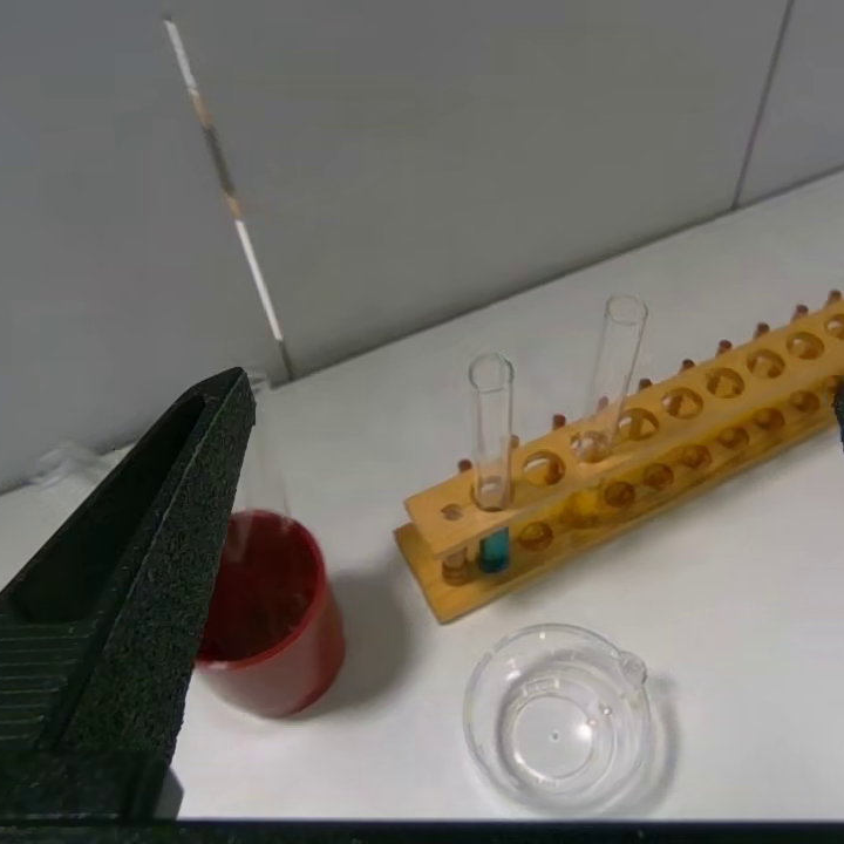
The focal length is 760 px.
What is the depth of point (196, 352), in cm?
50.3
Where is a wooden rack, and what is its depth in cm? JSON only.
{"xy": [794, 351], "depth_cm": 45.4}
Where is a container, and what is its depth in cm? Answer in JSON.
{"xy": [556, 733], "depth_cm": 39.5}
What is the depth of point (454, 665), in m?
0.420
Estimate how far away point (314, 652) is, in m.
0.368
